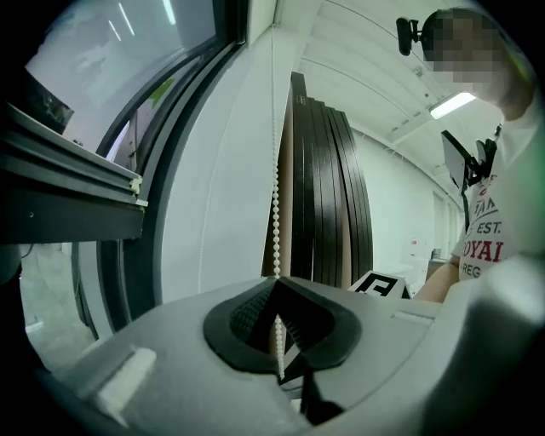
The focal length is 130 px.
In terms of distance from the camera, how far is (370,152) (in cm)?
162.1

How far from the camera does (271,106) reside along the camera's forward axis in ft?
1.027

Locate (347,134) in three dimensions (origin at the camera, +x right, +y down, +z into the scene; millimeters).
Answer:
(374, -414, 536)

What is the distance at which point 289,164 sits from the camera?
360 mm

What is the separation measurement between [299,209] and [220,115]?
348 millimetres

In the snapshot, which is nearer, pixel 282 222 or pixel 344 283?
pixel 282 222

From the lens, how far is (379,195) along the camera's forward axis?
155.5 cm

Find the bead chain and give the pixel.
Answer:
(275, 203)

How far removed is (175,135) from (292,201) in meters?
0.347

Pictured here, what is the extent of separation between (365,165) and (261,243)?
80.82 inches

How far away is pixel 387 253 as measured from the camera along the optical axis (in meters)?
1.480

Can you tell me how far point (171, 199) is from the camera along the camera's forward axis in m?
0.256

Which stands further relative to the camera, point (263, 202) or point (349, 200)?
point (349, 200)

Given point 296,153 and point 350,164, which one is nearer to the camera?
point 296,153

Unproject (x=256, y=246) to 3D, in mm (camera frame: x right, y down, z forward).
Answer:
(-37, 68, 281)

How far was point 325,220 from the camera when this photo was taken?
0.469 metres

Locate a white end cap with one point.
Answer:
(137,183)

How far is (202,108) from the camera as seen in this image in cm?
28.0

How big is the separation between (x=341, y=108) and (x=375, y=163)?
975 mm
